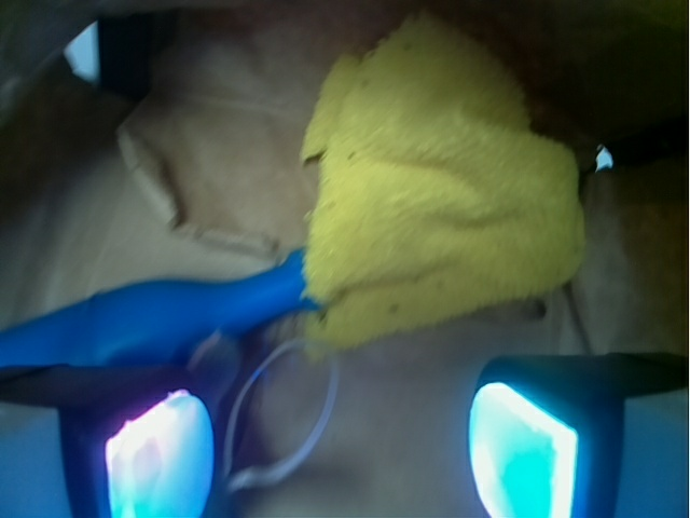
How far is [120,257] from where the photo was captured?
0.109m

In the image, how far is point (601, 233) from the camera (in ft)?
0.349

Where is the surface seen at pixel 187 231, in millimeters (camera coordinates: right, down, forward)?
(-39, -9, 98)

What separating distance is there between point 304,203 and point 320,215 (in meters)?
0.024

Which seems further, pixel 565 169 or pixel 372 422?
pixel 372 422

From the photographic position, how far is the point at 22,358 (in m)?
0.078

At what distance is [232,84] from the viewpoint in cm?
11.8

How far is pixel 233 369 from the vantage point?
0.273ft

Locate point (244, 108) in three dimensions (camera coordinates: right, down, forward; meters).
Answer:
(-0.029, -0.053, 0.120)

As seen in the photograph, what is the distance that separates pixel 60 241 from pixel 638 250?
0.177 m

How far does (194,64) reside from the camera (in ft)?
0.374

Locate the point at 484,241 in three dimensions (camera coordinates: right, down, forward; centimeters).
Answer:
(3.9, -0.6, 8.8)

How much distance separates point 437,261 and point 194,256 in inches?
2.84

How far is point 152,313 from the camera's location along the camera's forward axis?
0.277ft

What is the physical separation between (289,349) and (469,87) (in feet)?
0.273

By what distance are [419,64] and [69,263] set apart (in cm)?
11.6

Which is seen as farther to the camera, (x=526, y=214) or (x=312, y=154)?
(x=312, y=154)

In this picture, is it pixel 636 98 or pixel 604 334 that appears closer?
pixel 636 98

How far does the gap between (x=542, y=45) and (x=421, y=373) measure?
0.101m

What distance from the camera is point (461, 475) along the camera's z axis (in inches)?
4.10

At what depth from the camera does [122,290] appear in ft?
0.289
